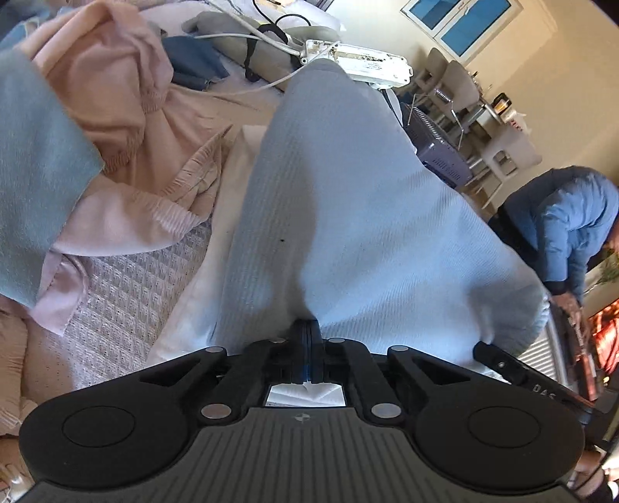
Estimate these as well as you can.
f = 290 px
Measured from the camera, the surface at (x=207, y=24) is 27 cm away.
The surface at (x=491, y=207) is at a depth of 233 cm.
The distance from the camera to the surface at (x=180, y=220) comes out to 16 cm.
By my estimate, the surface at (x=438, y=64) is 199 cm from the camera.
From the lens, the surface at (x=85, y=164) is about 9 cm away.
The estimated depth of the surface at (x=302, y=118) from the camera is 12 cm.
Relative to the camera, the surface at (x=472, y=50) sits at a depth of 227 cm.
Straight-line distance, the surface at (x=180, y=220) to the surface at (x=85, y=164): 7 cm.
